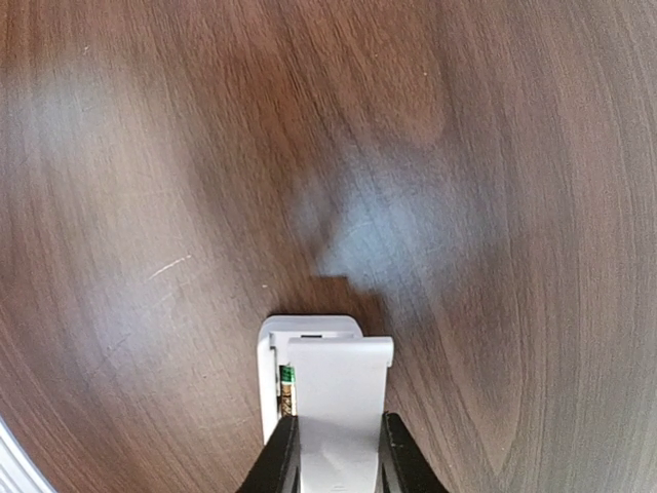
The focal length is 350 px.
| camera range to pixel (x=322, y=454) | 9.2 centimetres |
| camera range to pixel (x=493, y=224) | 12.6 centimetres |
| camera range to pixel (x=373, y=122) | 11.6 centimetres |
